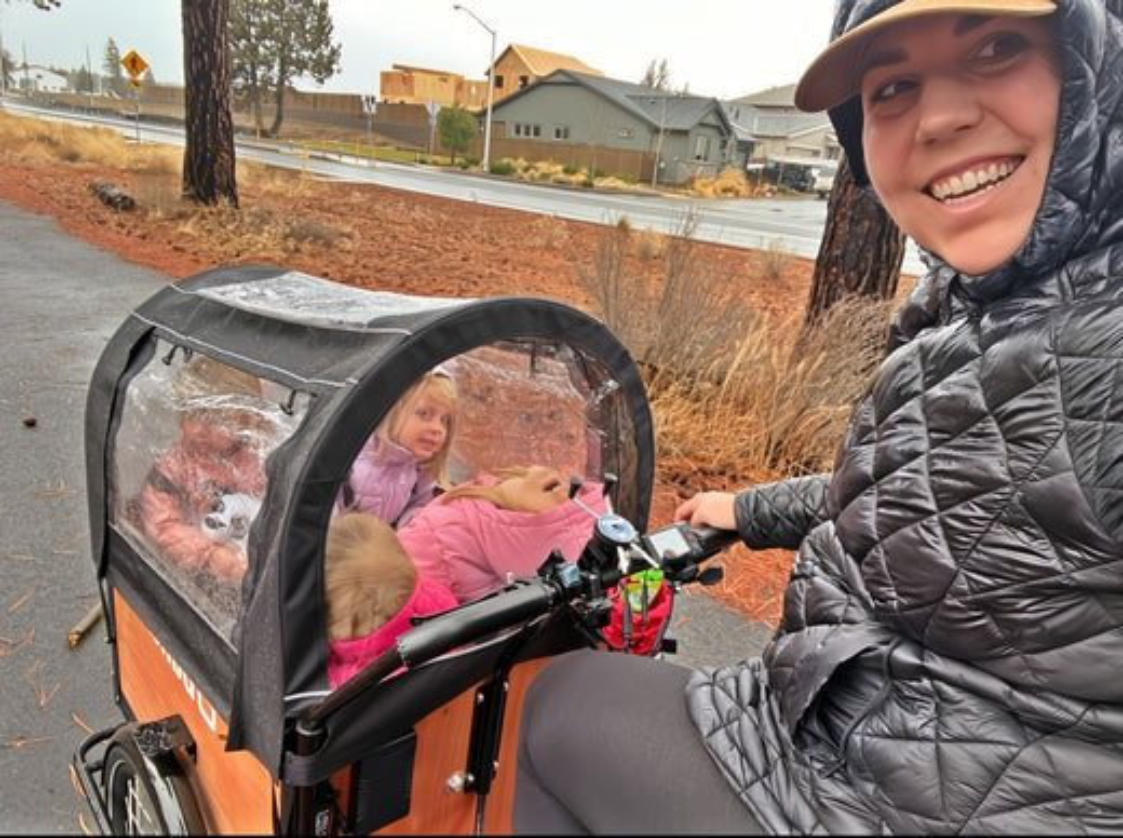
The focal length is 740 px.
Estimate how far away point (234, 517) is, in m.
1.69
